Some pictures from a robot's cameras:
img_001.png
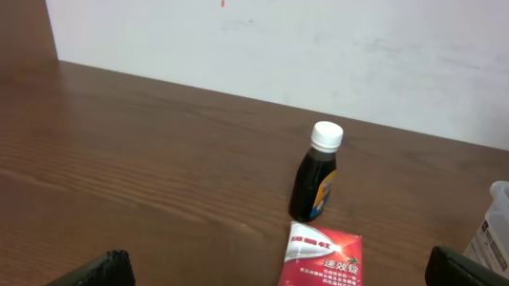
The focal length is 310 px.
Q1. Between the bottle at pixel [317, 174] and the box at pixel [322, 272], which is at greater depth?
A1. The farther one is the bottle.

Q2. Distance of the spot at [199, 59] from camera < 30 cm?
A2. no

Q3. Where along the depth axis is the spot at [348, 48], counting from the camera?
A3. 53.0 cm, roughly.

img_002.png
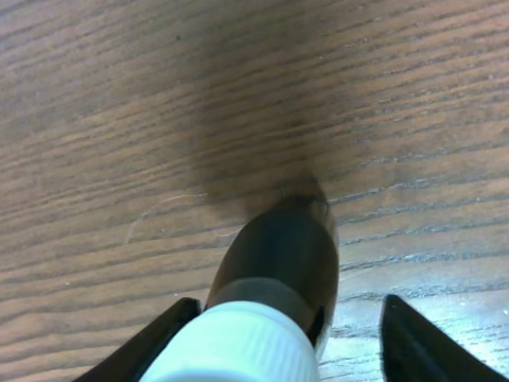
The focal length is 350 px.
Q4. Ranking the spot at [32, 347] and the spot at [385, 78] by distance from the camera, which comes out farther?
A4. The spot at [32, 347] sits farther back.

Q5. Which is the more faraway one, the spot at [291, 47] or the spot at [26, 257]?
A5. Farther: the spot at [26, 257]

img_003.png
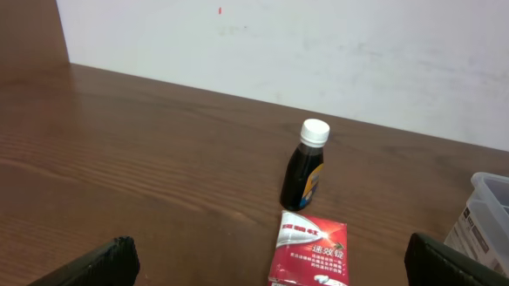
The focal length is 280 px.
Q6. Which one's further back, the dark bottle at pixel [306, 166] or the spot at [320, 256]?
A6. The dark bottle at pixel [306, 166] is farther.

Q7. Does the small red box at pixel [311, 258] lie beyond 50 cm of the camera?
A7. no

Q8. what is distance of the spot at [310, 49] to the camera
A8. I'd estimate 53.8 cm.

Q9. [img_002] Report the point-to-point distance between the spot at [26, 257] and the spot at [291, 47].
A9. roughly 17.1 cm

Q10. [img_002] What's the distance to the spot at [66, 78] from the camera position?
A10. The depth is 17.3 cm.

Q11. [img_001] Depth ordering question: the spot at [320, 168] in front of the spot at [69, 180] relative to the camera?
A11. yes

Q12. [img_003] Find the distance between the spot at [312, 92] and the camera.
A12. About 58.0 cm from the camera.

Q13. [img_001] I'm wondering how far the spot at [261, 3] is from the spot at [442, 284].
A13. approx 52.5 cm

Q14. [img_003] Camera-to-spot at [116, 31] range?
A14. It's roughly 60.2 cm from the lens.

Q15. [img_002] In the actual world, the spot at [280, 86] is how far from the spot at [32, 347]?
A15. It's about 19.1 cm.

